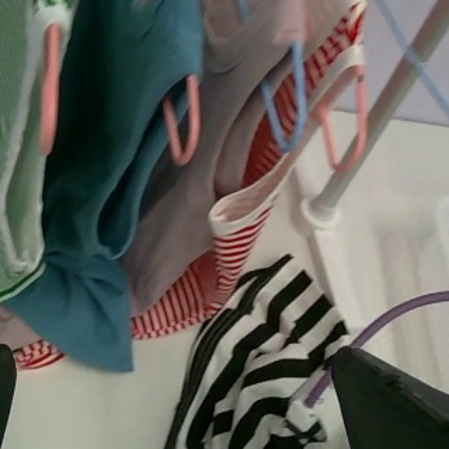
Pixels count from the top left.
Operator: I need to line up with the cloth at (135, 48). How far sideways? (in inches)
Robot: Left: 1.4 in.
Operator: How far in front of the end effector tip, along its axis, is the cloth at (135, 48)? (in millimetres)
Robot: Around 298 mm.
